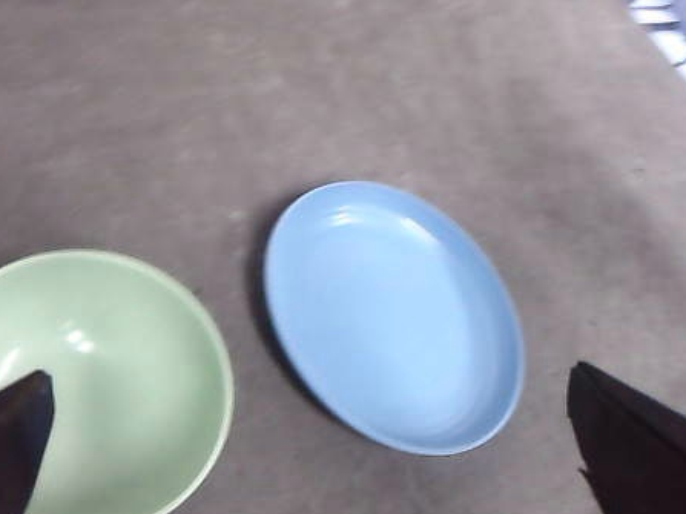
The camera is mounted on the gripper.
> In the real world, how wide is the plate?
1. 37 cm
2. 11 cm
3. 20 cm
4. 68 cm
3
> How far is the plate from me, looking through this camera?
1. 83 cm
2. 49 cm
2
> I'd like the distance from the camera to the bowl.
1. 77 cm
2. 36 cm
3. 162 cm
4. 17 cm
2
